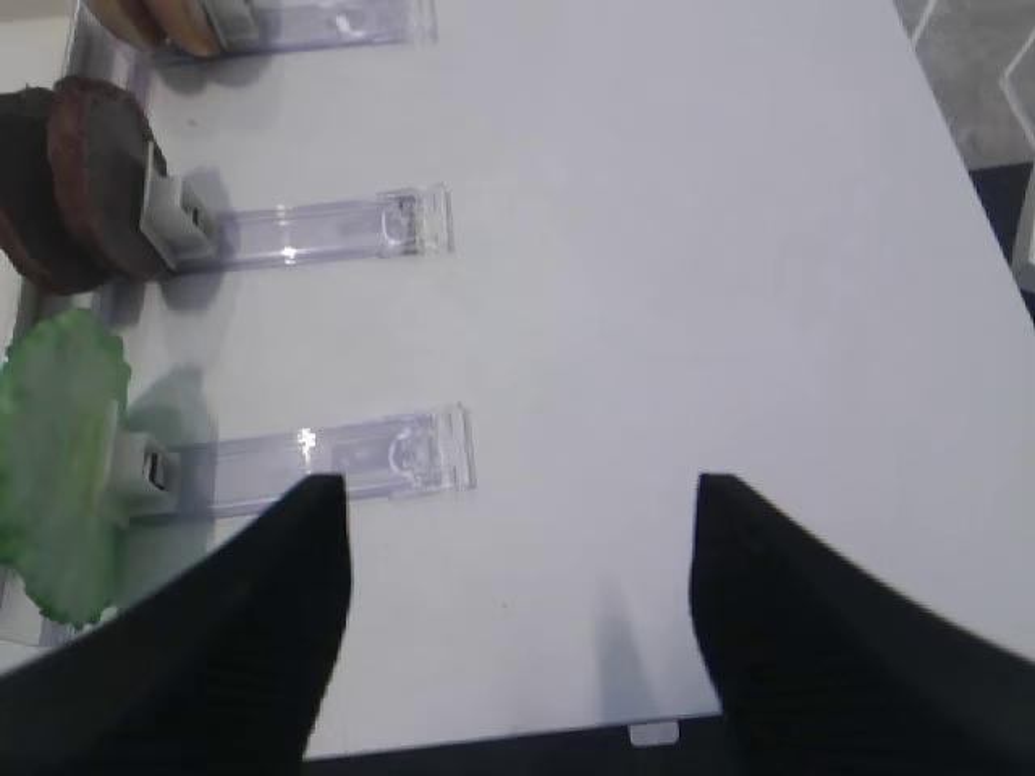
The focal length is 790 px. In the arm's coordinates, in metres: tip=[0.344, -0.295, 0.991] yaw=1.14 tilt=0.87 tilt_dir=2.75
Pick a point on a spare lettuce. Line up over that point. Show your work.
Spare lettuce: pixel (63, 461)
Going straight down, the gripper lands at: (544, 685)
Offset right in the image ≈ -0.165 m
Offset up in the image ≈ 0.065 m
Image right, in the arm's axes = (cos(yaw), sin(yaw)) = (cos(1.14), sin(1.14)) = (0.418, 0.909)
Image up, in the arm's axes = (-sin(yaw), cos(yaw)) = (-0.909, 0.418)
Move = offset right * image right + offset up * image up = -0.165 * (0.418, 0.909) + 0.065 * (-0.909, 0.418) = (-0.128, -0.123) m
New position = tip + move = (0.344, -0.295) + (-0.128, -0.123) = (0.216, -0.418) m
Distance to move = sqrt((-0.128)^2 + (-0.123)^2) = 0.178 m
Lined up already (within 0.02 m)? 0.178 >= 0.02, so no
